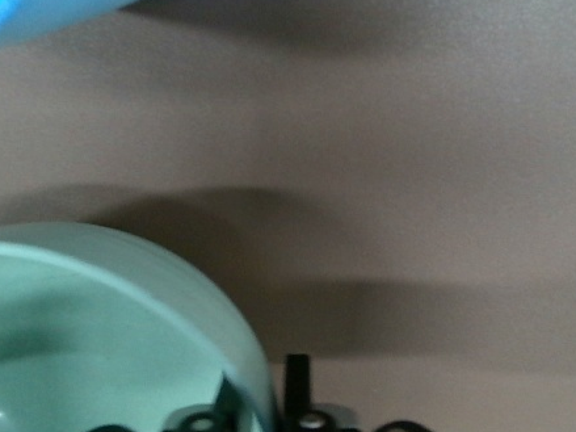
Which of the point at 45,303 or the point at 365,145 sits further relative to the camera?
the point at 45,303

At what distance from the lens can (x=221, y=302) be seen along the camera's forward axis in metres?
0.140

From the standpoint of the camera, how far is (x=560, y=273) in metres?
0.164

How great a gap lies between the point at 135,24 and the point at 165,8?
11mm

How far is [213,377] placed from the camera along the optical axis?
18.3cm

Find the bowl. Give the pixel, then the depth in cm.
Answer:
[24,365], 18.7 cm

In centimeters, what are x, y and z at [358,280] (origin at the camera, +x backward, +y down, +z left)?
(-17.5, 2.2, -2.4)

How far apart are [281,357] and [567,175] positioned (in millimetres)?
116

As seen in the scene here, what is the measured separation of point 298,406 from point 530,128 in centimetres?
10.4

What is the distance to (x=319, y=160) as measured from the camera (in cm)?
16.1

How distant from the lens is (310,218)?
16.9cm

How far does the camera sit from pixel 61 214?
18.0 centimetres

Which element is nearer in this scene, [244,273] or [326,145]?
[326,145]

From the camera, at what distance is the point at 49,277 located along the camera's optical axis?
0.176 m

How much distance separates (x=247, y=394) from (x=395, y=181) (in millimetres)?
78

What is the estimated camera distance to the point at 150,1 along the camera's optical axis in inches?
5.84

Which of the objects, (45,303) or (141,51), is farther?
(45,303)

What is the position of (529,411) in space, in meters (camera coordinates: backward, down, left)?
(-0.186, 0.072, -0.089)
